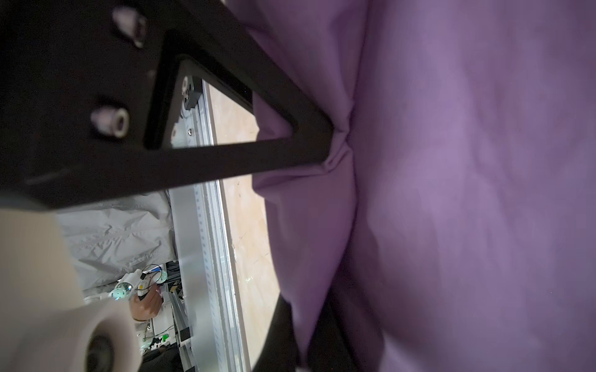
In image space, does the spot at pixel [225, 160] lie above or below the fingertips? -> above
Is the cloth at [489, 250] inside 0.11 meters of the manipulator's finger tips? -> yes
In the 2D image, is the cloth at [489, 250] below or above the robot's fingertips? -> above
